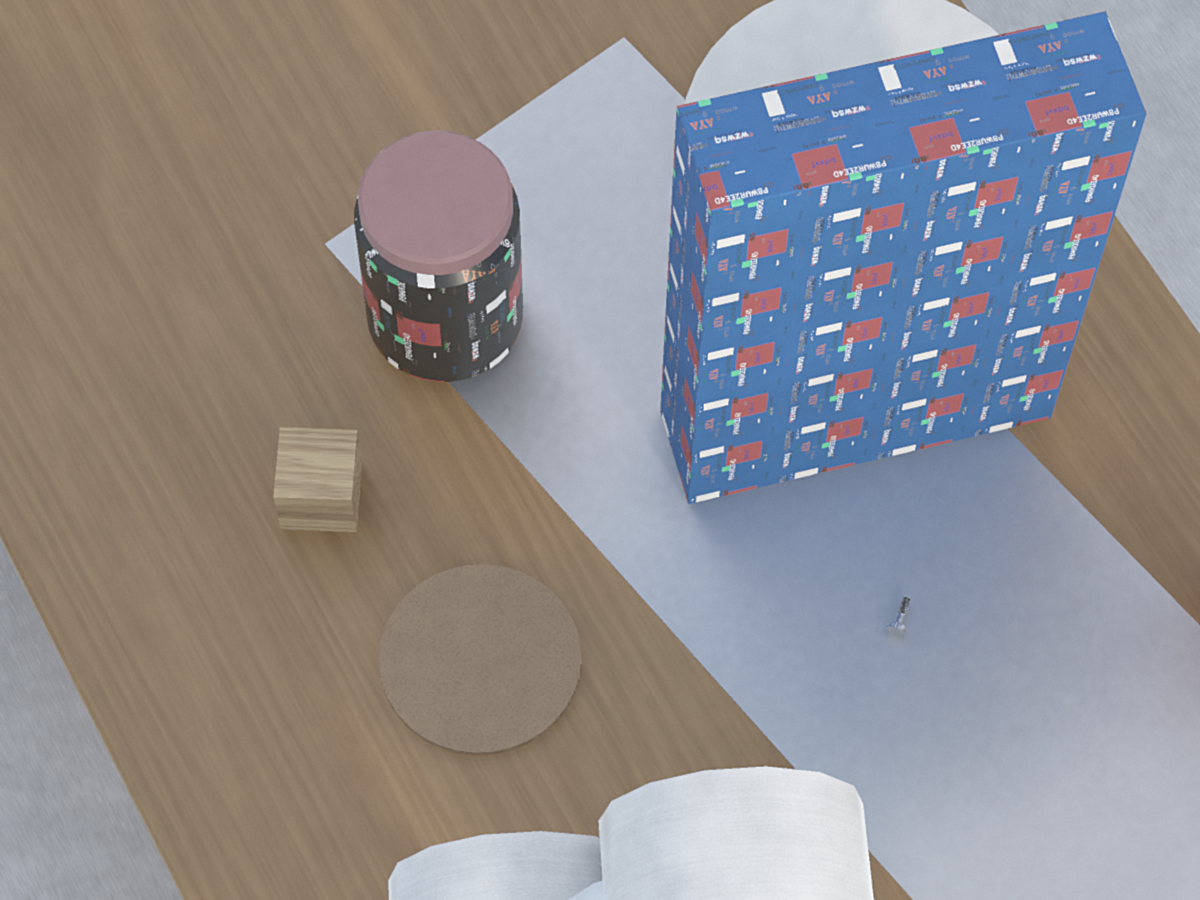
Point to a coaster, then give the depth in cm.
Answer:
[480, 659], 149.8 cm

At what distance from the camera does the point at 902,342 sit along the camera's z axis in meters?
1.435

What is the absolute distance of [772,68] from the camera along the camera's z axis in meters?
1.643

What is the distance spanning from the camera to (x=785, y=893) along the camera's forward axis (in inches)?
44.97

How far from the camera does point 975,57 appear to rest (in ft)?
4.289

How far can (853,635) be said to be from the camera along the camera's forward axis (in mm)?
1509

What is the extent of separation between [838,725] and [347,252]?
36.5cm

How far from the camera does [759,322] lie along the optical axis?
137.7cm

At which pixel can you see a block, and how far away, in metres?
[318,479], 1.502 metres

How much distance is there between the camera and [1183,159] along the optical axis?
2.706 meters

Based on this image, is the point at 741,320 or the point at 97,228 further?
the point at 97,228

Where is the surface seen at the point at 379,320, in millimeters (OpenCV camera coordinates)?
(-112, -66, 1532)

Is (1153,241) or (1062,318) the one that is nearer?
(1062,318)

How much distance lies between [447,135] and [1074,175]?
325 millimetres

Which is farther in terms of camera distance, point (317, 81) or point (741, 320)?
point (317, 81)

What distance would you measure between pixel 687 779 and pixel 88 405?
1.703 feet

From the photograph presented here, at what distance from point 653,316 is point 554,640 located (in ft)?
0.628

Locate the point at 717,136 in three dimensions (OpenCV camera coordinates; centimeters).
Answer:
(5.0, -13.3, 128.9)

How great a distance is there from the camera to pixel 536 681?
1493mm
